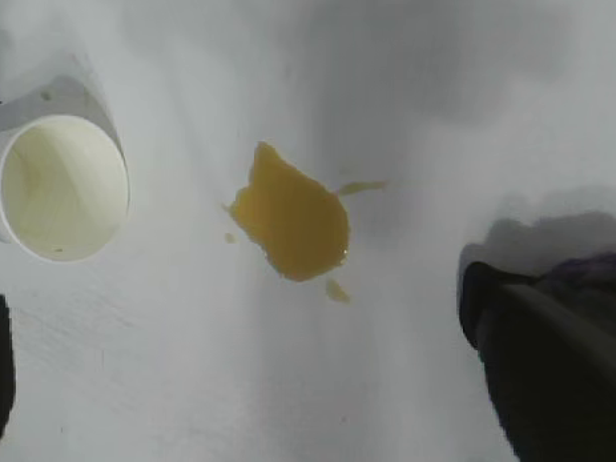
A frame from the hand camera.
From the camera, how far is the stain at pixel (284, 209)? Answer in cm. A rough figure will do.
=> 29 centimetres
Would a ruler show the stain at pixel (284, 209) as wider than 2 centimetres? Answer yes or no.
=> yes
